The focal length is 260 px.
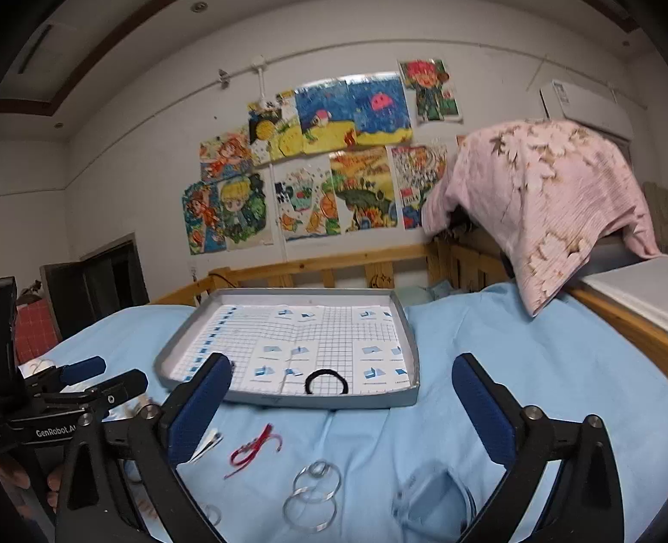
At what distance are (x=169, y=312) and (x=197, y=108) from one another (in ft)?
4.093

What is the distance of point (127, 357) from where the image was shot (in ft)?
1.061

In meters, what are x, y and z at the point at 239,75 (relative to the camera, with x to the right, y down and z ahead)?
(-0.505, -1.042, 1.044)

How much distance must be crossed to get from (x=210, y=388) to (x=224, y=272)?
123.3 centimetres

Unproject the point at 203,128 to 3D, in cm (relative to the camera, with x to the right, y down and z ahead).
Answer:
(-69.3, -76.2, 112.7)

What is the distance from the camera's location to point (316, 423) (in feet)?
0.831

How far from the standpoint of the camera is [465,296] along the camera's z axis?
16.59 inches

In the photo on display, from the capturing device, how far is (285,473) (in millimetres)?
188

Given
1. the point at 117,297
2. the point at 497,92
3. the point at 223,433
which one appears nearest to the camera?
the point at 223,433

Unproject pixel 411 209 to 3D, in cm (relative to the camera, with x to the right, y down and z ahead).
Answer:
(33.8, -27.0, 109.8)

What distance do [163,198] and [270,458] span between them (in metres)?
1.496

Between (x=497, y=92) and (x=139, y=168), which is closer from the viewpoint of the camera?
(x=497, y=92)

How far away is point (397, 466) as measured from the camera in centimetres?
18.0

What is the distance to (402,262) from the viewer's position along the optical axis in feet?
3.683

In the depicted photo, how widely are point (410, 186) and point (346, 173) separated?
11.17 inches

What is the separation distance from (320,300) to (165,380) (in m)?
0.304

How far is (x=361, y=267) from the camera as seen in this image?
114.5 centimetres

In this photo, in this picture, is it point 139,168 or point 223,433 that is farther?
point 139,168

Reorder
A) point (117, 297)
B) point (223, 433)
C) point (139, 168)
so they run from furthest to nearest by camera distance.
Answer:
point (117, 297) > point (139, 168) > point (223, 433)

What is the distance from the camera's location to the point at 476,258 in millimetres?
734

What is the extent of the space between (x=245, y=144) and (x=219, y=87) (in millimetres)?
424

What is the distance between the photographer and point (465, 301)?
0.400 metres

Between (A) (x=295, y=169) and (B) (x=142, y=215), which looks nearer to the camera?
(A) (x=295, y=169)
